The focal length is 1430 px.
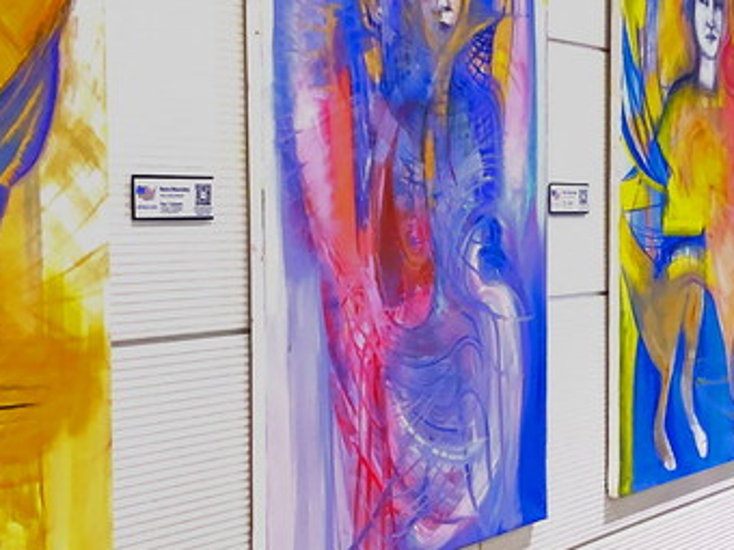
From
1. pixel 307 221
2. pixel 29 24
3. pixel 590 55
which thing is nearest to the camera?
pixel 29 24

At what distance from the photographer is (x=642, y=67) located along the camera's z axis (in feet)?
13.7

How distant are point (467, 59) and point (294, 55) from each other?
0.61 metres

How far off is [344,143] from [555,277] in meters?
0.99

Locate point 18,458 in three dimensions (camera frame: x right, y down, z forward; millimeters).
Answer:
(-581, 308, 2531)

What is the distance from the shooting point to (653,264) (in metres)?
4.28

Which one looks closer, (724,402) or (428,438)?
(428,438)

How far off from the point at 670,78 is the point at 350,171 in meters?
1.55

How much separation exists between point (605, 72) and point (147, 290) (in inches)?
71.5

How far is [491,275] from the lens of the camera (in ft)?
11.8

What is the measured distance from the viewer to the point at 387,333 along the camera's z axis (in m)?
3.29

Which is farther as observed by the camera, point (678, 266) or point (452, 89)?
point (678, 266)

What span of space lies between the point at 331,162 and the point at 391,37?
36cm

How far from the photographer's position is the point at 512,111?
3.66 metres

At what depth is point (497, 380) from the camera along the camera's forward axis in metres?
3.64

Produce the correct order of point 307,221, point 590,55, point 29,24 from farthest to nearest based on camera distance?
point 590,55 > point 307,221 > point 29,24

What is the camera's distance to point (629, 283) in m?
4.18

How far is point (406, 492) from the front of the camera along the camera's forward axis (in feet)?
11.1

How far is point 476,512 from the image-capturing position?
3.59 meters

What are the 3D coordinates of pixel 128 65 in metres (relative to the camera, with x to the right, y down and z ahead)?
(-0.44, -0.39, 2.72)

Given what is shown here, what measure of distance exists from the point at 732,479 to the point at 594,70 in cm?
167

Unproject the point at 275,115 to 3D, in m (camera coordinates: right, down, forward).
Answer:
(-0.19, -0.33, 2.98)

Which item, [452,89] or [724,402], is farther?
[724,402]
